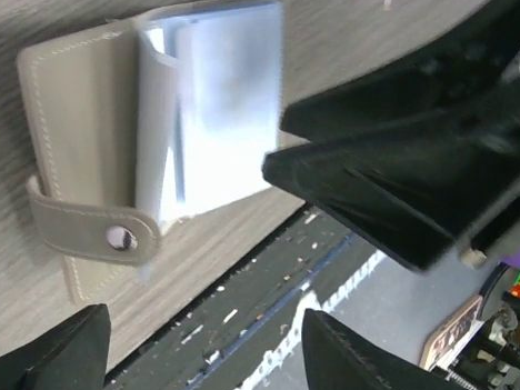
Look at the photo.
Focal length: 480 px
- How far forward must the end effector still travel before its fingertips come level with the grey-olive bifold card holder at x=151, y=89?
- 8 centimeters
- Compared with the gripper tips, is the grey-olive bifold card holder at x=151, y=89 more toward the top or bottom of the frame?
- top
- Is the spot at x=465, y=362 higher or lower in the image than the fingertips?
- lower
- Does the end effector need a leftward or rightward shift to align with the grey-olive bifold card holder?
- left
